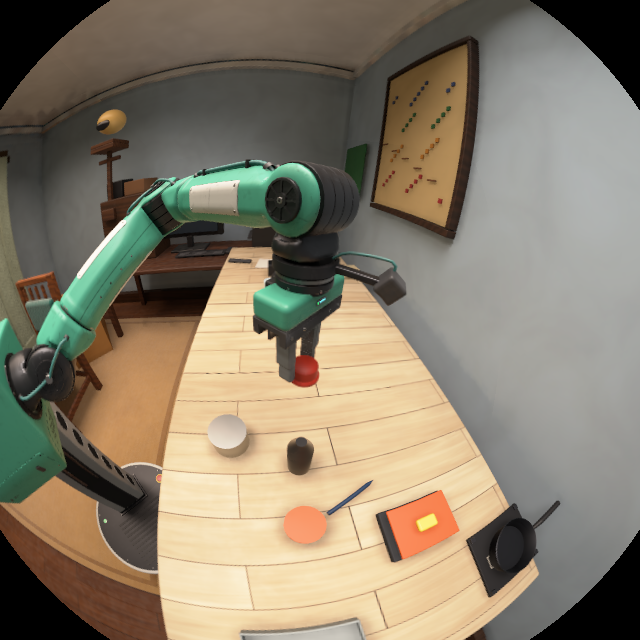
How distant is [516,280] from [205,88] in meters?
2.98

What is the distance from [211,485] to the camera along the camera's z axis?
419 millimetres

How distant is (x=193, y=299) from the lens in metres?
2.53

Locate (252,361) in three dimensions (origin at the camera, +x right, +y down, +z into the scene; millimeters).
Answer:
(-246, 151, 805)

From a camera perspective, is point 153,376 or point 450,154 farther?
point 153,376

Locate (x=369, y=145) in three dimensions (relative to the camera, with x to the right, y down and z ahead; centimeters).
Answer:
(41.1, -145.0, 150.3)

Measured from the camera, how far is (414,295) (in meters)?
1.19

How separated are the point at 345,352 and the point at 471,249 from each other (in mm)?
674

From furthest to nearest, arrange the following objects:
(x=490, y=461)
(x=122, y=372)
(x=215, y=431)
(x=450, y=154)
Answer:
1. (x=122, y=372)
2. (x=450, y=154)
3. (x=490, y=461)
4. (x=215, y=431)

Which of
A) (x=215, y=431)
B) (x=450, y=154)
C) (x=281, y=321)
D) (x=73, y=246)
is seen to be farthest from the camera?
(x=73, y=246)

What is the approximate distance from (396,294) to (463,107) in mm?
1089

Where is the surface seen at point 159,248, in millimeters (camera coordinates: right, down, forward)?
(-1528, -681, 1752)

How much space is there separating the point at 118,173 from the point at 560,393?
3701 mm

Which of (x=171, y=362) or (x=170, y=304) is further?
(x=170, y=304)

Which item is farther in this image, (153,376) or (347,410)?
(153,376)

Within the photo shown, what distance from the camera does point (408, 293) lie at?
124.4 centimetres

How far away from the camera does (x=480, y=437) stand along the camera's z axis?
0.69 metres

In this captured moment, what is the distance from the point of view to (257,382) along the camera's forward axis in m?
0.73

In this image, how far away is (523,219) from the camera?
1.638 ft

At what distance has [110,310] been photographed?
1568 millimetres

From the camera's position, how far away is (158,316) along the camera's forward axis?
2.16m

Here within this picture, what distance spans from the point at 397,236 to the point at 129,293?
3.09 meters

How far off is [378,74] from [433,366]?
229.6 cm
